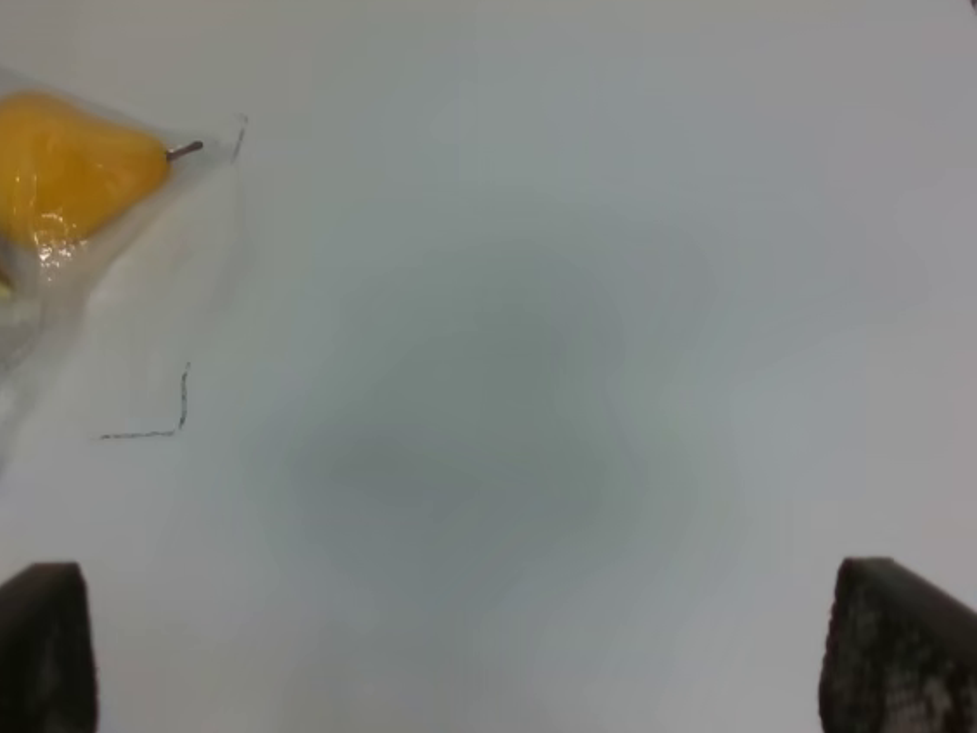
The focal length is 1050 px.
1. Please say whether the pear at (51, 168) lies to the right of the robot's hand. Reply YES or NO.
NO.
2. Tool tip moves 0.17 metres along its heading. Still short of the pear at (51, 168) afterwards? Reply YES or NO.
YES.
